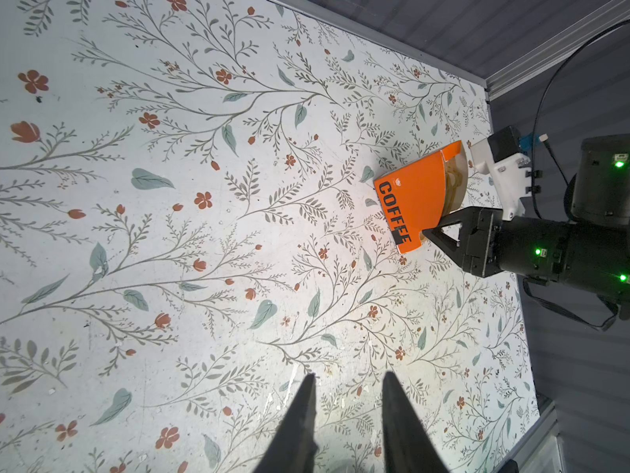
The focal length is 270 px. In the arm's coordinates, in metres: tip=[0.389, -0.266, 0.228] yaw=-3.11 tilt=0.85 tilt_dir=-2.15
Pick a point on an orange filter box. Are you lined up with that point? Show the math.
Orange filter box: pixel (423, 189)
Spot straight below the gripper: (230, 328)
Offset right in the picture ≈ 0.200 m
Offset up in the picture ≈ 0.152 m
Picture right, in the arm's axes = (cos(yaw), sin(yaw)) = (cos(-3.11), sin(-3.11)) = (-1.000, -0.032)
Picture up, in the arm's axes = (-sin(yaw), cos(yaw)) = (0.032, -1.000)
Move = offset right · picture right + offset up · picture up = 0.200 · (-1.000, -0.032) + 0.152 · (0.032, -1.000) = (-0.195, -0.158) m
Goal = tip + move = (0.389, -0.266) + (-0.195, -0.158) = (0.194, -0.424) m
Distance to move = √((-0.195)² + (-0.158)²) = 0.251 m
Lined up (within 0.02 m)? 0.251 ≥ 0.02, so no
